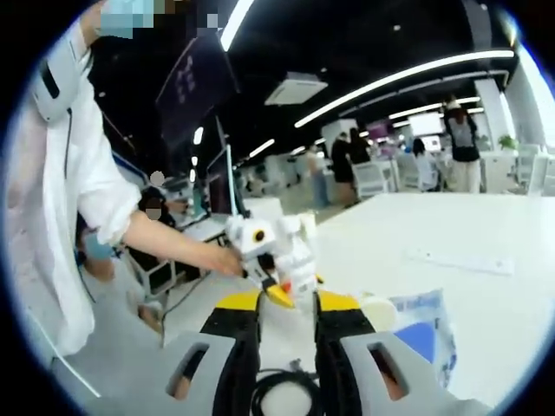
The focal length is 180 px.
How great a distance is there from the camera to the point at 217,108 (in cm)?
46.9

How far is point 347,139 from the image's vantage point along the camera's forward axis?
3165 millimetres

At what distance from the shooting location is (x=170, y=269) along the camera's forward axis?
133.3 cm

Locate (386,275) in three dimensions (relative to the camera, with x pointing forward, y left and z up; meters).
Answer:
(0.338, -0.214, -0.137)

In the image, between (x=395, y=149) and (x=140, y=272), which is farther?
(x=395, y=149)

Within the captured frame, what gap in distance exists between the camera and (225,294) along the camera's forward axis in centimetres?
43.6

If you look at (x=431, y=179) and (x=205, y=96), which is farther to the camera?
(x=431, y=179)

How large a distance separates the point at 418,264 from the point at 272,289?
0.319m

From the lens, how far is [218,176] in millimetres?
656

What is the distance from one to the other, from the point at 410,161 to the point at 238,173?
13.727 feet

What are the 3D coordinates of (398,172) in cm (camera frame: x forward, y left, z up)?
(291.7, -208.0, 73.3)

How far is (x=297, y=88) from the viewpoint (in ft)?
8.853

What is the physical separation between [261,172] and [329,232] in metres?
4.622

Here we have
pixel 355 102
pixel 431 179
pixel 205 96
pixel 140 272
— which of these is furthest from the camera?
pixel 355 102

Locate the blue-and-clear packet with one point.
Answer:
(425, 334)

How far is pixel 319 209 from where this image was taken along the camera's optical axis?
4.000 meters

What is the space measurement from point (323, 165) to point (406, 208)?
138.60 inches

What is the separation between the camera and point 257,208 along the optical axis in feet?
6.692
